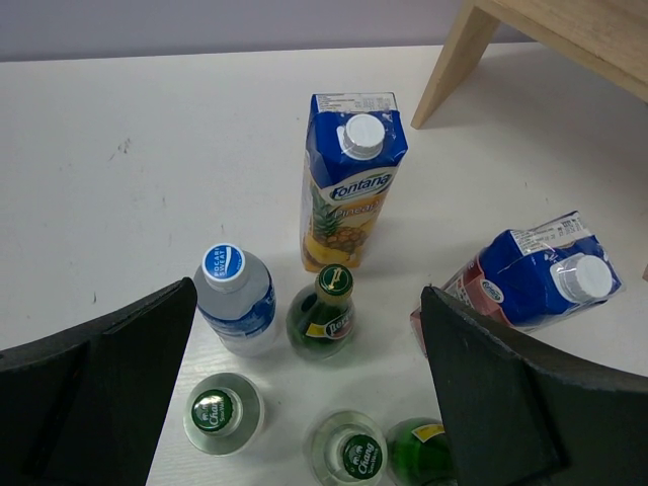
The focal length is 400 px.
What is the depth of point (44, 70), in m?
0.578
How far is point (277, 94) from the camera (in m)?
0.602
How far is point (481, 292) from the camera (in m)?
0.317
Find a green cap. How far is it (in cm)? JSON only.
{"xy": [362, 455], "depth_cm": 26.0}
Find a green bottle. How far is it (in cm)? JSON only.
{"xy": [320, 313], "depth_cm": 32.9}
